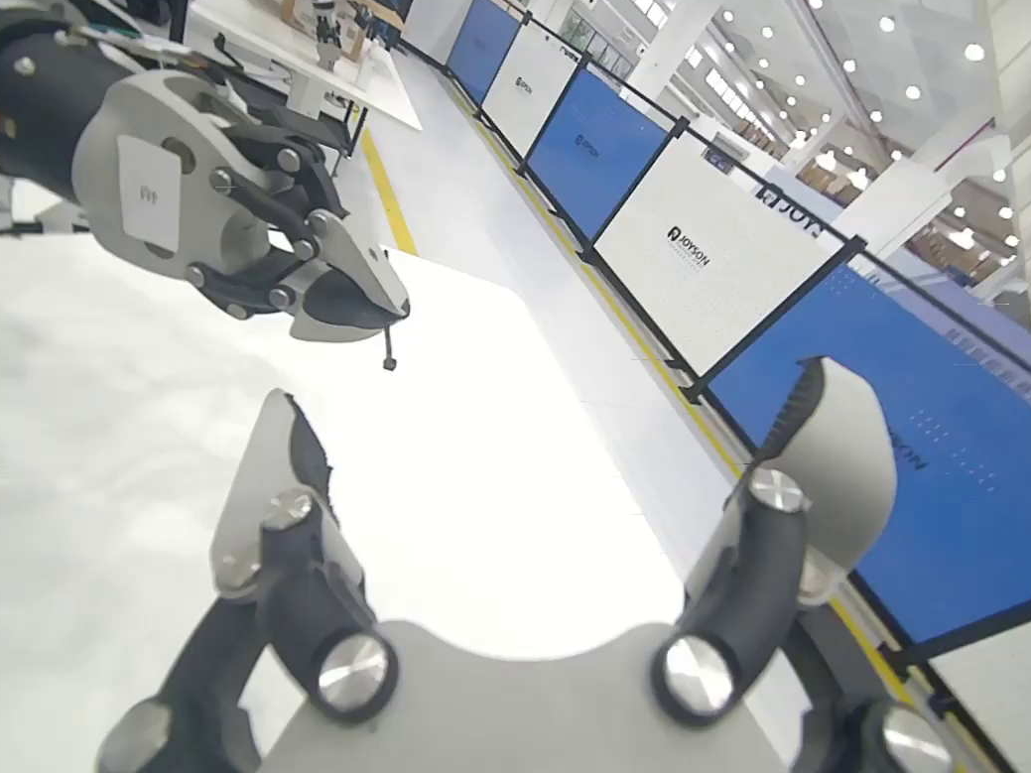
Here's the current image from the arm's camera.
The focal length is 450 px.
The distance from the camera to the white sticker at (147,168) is 18.3 cm.
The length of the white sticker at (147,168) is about 4.3 cm.
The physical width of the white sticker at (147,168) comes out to 2.5 cm.
